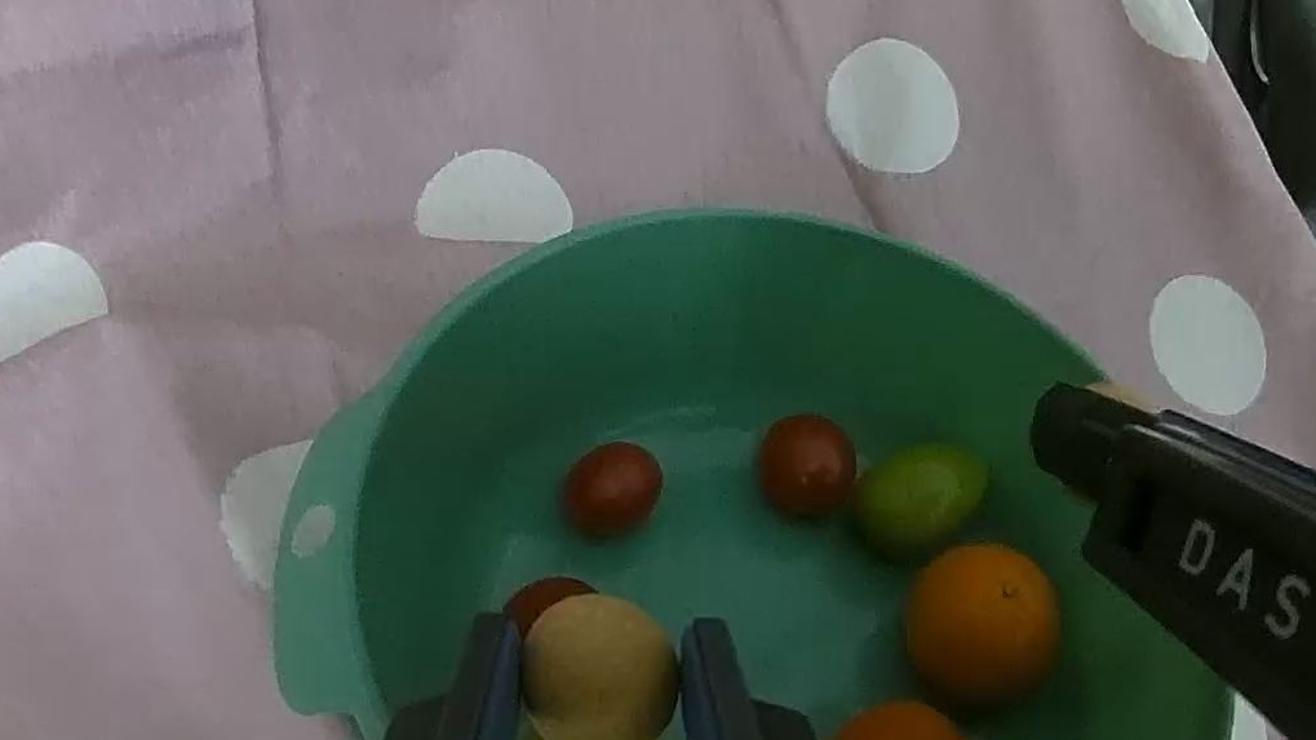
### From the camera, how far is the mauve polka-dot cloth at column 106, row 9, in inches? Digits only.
8.3

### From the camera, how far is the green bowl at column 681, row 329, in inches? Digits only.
8.9

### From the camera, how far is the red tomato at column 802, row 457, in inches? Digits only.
8.9

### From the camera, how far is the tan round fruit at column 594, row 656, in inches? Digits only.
4.5

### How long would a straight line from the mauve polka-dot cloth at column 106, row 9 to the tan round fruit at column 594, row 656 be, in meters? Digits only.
0.276

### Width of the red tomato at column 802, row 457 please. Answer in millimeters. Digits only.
29

